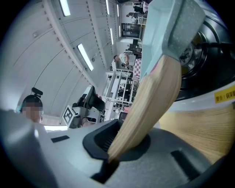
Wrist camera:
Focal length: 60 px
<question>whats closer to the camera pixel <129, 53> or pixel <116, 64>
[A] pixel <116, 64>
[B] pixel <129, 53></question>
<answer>B</answer>
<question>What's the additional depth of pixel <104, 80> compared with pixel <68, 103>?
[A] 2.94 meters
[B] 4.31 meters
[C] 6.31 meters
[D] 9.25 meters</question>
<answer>A</answer>
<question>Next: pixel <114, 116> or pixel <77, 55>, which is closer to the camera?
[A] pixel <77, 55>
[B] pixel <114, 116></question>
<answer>A</answer>
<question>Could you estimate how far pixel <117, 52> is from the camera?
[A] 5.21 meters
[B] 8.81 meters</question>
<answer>A</answer>
